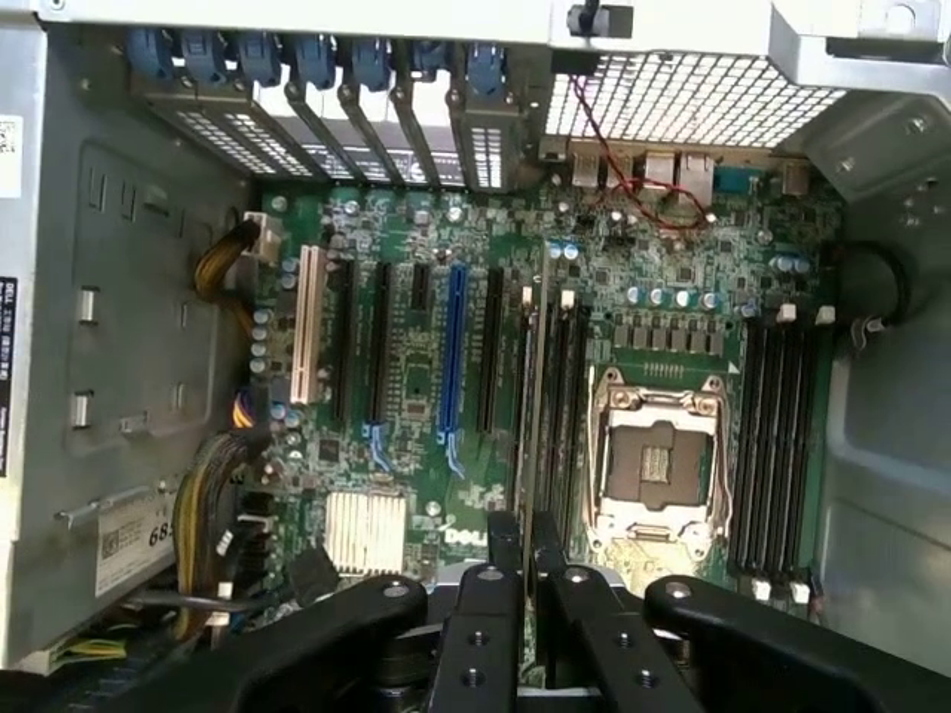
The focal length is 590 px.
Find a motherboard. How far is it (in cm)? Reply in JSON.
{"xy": [467, 357], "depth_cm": 32.7}
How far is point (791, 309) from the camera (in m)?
0.30
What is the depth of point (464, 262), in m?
0.33
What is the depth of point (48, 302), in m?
0.19
